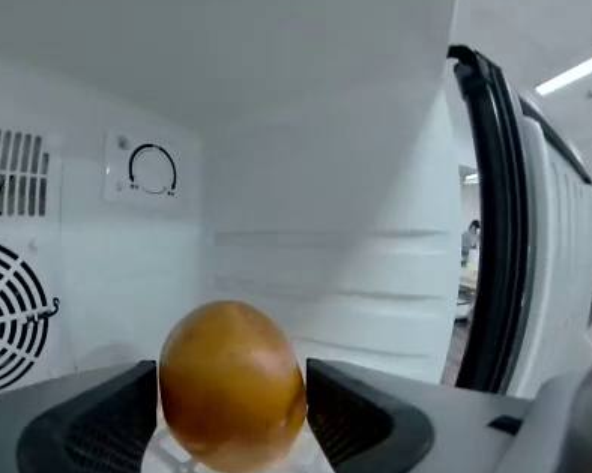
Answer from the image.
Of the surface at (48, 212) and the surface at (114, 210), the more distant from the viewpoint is the surface at (114, 210).
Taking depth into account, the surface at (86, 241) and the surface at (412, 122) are 20.0 cm apart.
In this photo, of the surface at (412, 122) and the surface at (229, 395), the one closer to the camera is the surface at (229, 395).
